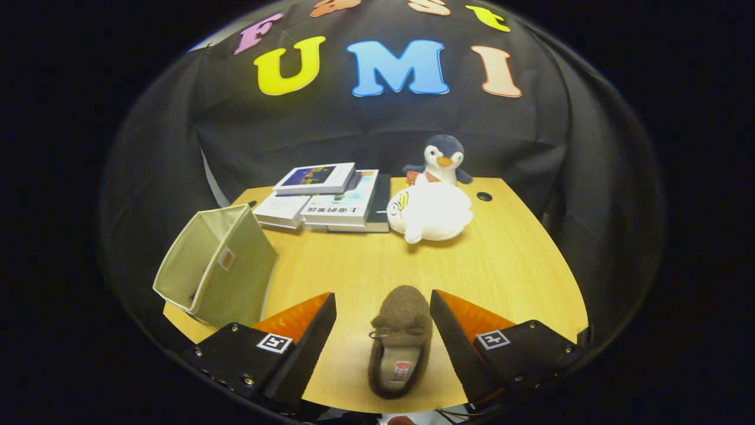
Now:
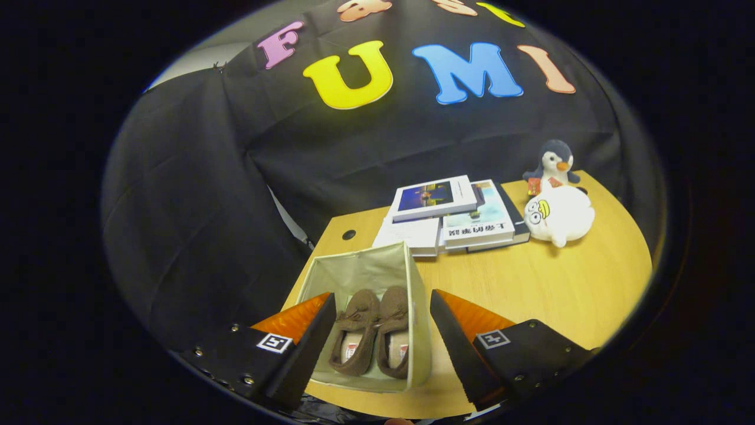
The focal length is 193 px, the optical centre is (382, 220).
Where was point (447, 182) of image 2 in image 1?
[333, 166]
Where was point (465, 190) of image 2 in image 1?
[340, 175]
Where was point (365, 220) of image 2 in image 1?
[265, 193]
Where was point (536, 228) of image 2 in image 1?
[393, 219]
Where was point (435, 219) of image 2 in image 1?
[306, 197]
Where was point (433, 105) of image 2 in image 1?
[349, 97]
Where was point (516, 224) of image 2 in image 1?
[376, 212]
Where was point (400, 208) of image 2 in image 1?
[284, 183]
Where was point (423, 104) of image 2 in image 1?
[341, 95]
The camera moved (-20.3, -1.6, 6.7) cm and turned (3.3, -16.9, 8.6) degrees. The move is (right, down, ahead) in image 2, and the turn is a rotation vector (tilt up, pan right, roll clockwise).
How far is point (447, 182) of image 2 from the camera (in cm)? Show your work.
Same point in image 1: (333, 166)
Lens distortion: too large to triangulate
Estimated depth ≈ 58.2 cm
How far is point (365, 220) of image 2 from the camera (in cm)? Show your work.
Same point in image 1: (265, 193)
Lens distortion: too large to triangulate
Estimated depth ≈ 77.4 cm
